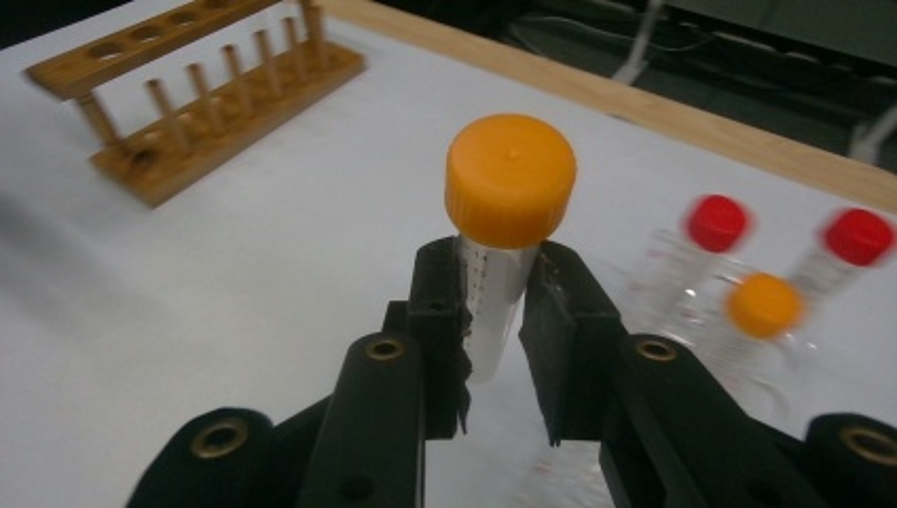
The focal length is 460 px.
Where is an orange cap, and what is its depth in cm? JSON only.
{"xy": [764, 305], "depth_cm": 14.8}
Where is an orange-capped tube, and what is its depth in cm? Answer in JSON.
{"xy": [513, 161], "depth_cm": 5.8}
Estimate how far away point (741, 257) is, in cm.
32.0
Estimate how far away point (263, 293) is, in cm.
28.6
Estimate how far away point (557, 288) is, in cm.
8.1
